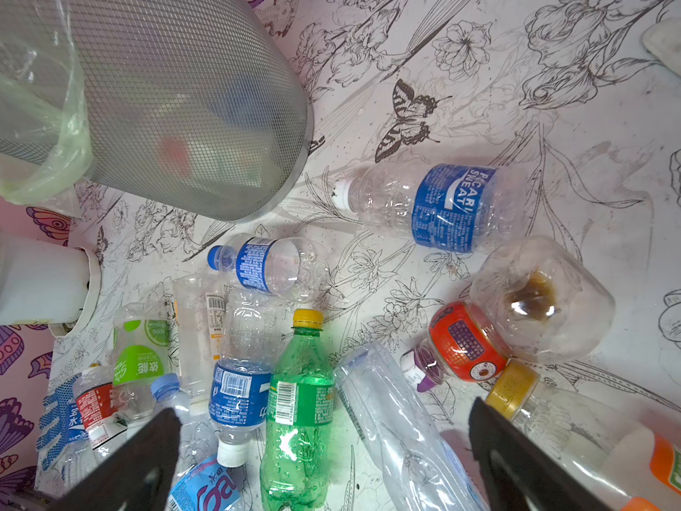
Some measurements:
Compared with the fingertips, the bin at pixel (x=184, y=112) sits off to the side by five inches left.
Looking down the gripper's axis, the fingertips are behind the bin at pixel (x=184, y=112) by eight inches.
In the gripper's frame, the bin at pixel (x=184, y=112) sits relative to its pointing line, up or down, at three inches up.
